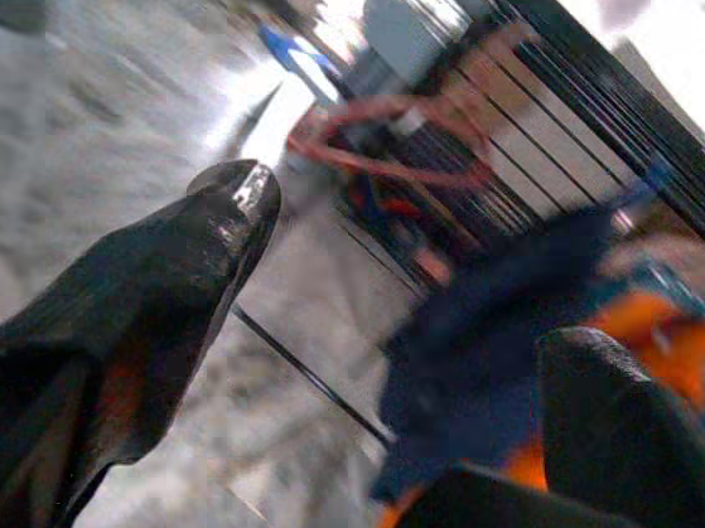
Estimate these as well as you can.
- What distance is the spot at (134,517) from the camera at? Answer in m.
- 0.751 metres.
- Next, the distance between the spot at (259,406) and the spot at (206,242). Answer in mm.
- 975 millimetres.
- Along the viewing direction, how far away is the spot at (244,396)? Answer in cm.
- 98.4 centimetres.
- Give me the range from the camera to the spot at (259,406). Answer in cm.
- 99.0 centimetres.
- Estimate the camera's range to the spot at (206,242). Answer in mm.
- 70 millimetres.
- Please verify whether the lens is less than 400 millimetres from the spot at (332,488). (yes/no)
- No.
